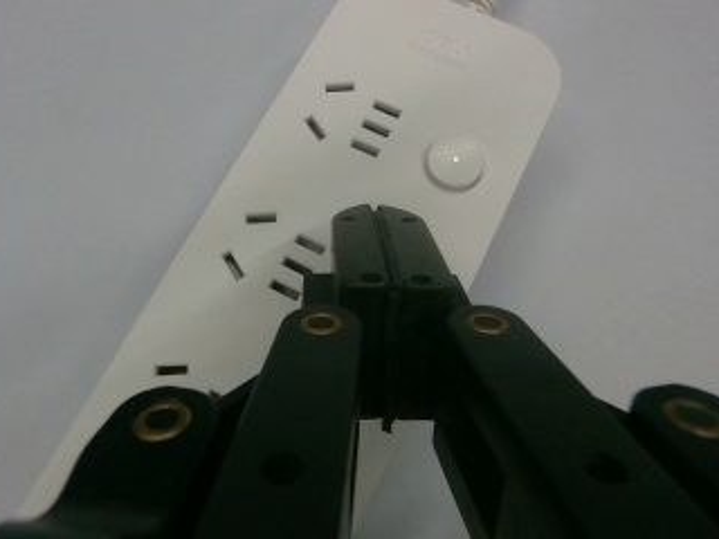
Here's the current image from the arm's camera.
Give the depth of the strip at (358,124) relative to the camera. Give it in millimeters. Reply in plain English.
In this image, the depth of the strip at (358,124) is roughly 130 mm.
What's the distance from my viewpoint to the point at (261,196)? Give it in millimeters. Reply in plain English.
Relative to the camera, the point at (261,196) sits at a depth of 125 mm.
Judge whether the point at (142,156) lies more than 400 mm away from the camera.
no
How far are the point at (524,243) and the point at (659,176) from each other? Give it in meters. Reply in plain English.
The distance from the point at (524,243) to the point at (659,176) is 0.051 m.
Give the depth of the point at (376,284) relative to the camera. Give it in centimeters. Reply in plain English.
The z-distance from the camera to the point at (376,284) is 8.4 cm.
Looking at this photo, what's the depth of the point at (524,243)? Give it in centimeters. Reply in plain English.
The point at (524,243) sits 15.5 cm from the camera.
